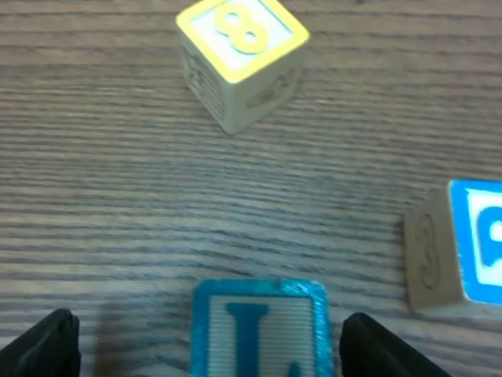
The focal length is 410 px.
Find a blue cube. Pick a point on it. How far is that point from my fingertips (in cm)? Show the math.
Where the fingertips would meet: pixel (219, 333), depth ≈ 9.5 cm
Blue cube: pixel (262, 356), depth ≈ 8.7 cm
Ahead = object depth - fingertip depth = 8.7 - 9.5 = -0.8 cm
Right of the fingertips ≈ 0.9 cm
Down from the fingertips ≈ 0.2 cm
Straight-line distance = √(ahead² + right² + down²) = √((-0.8)² + 0.9² + 0.2²) = 1.2 cm
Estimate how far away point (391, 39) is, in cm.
15.7
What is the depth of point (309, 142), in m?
0.141
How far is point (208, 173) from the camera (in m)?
0.137
